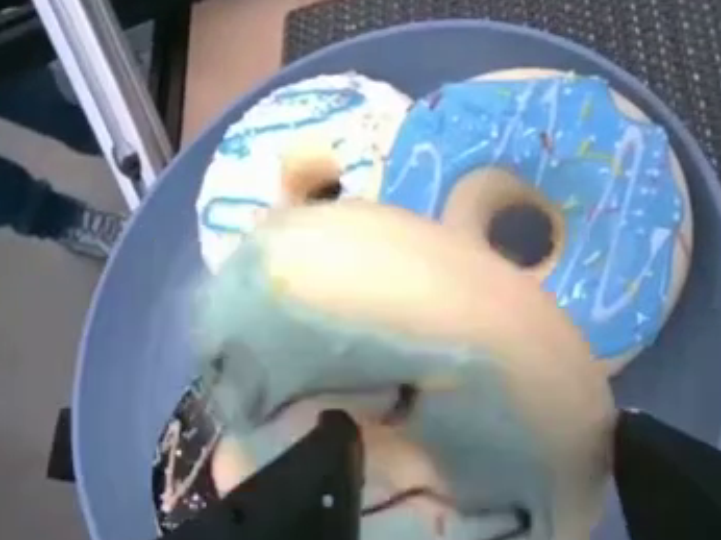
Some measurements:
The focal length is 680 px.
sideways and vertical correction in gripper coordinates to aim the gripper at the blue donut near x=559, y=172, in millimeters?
right 20 millimeters, then up 34 millimeters
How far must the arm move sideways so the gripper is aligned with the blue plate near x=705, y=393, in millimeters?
right 53 millimeters
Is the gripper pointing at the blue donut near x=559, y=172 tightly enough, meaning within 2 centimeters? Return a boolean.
false
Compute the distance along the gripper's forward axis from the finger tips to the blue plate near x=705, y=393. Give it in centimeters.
4.3 centimeters
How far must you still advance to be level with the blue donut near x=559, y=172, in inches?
2.5 inches
